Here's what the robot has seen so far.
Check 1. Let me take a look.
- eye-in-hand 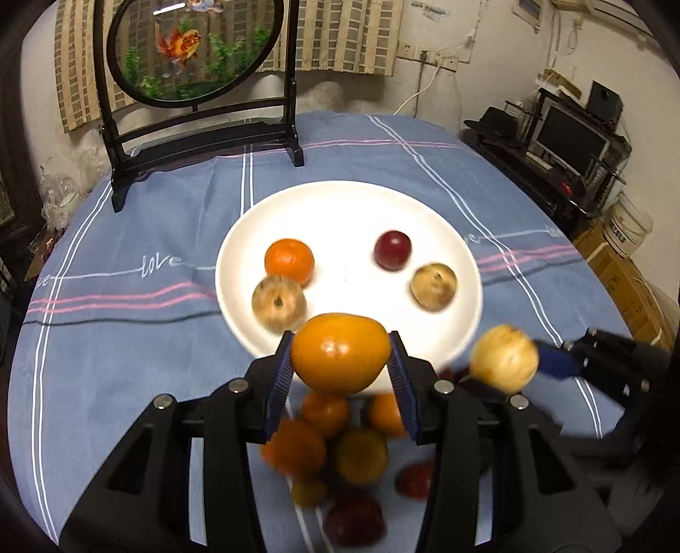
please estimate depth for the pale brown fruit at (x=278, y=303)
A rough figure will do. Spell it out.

Twenty centimetres

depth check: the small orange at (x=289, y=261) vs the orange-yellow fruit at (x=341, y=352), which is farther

The small orange

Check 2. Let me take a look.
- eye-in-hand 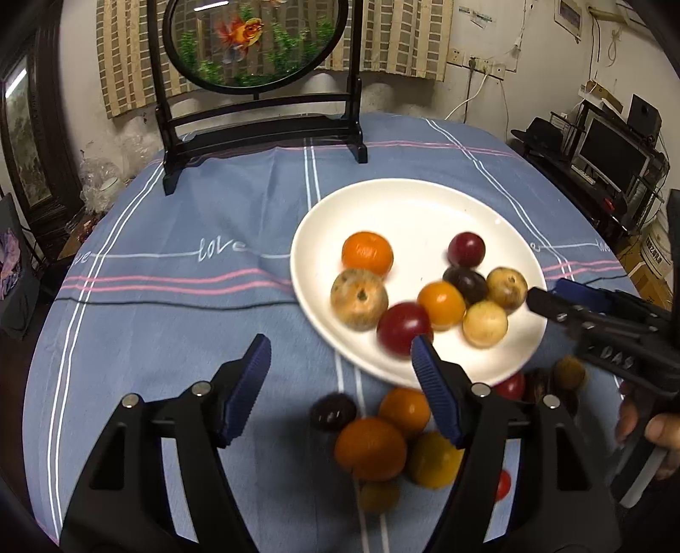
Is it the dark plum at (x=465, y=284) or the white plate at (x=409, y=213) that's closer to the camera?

The dark plum

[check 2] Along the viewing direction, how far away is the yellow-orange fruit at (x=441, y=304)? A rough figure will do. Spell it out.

Nineteen centimetres

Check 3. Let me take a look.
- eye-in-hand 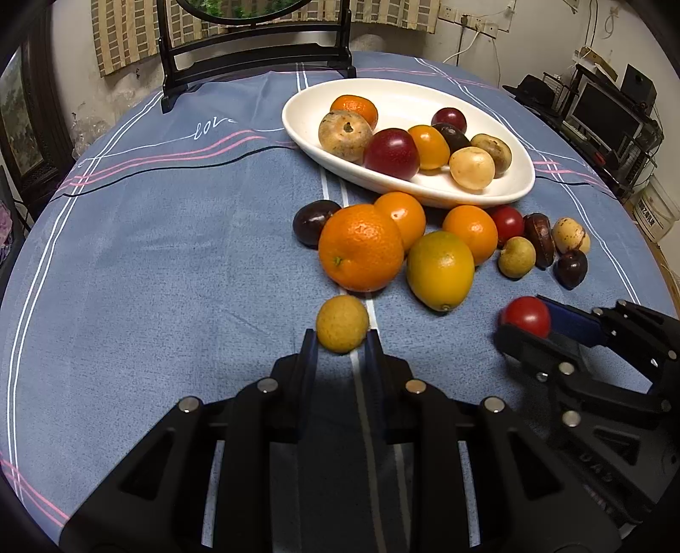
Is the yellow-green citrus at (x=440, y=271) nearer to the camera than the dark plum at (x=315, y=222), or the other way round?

The yellow-green citrus

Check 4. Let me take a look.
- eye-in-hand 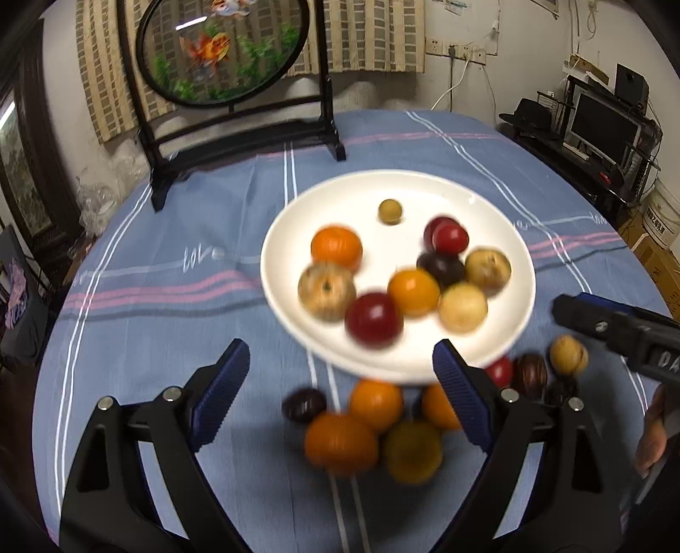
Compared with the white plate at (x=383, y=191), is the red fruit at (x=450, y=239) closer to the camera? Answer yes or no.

Yes

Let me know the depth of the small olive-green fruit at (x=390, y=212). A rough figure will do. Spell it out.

Twenty-seven centimetres

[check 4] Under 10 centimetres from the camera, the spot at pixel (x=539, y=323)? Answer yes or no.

No

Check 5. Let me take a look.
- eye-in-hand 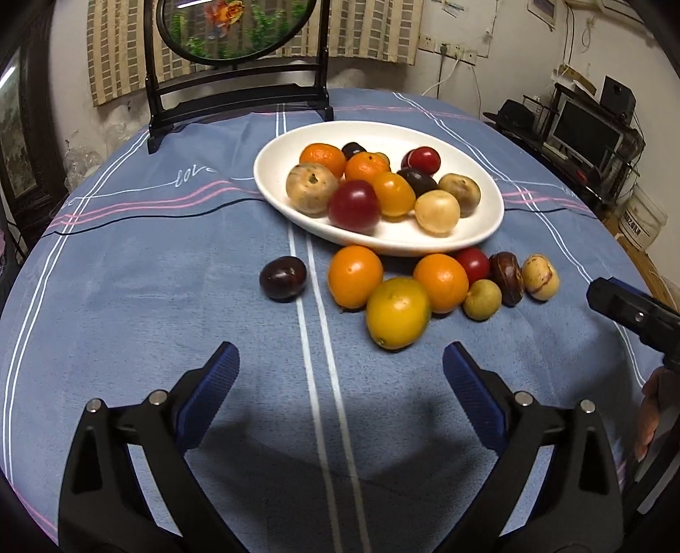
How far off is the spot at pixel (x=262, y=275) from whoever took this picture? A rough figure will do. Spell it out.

Sixteen centimetres

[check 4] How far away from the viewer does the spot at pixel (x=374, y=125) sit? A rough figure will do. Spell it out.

Fifty centimetres

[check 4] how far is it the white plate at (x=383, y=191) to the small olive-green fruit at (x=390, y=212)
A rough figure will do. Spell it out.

Five centimetres

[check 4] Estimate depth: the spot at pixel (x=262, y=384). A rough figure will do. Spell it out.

Eighteen centimetres

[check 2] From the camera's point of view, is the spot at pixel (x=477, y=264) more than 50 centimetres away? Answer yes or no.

No

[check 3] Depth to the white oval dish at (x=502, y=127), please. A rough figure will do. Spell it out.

Twenty-four centimetres

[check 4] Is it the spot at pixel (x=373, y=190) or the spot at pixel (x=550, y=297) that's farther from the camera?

The spot at pixel (x=373, y=190)

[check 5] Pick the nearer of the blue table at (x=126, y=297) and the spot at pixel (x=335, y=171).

The blue table at (x=126, y=297)

